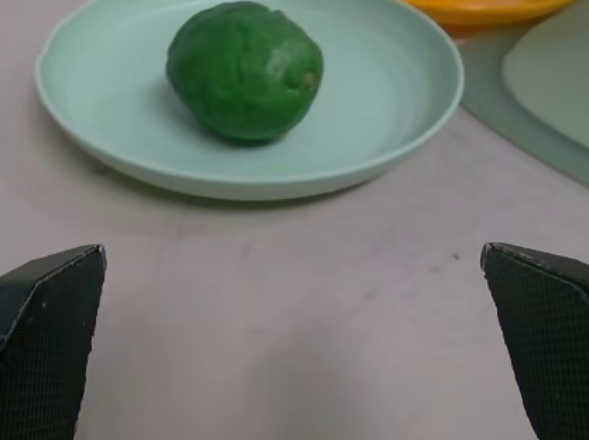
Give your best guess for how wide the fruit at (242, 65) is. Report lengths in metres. 0.060 m
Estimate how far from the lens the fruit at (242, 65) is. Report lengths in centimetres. 20.3 cm
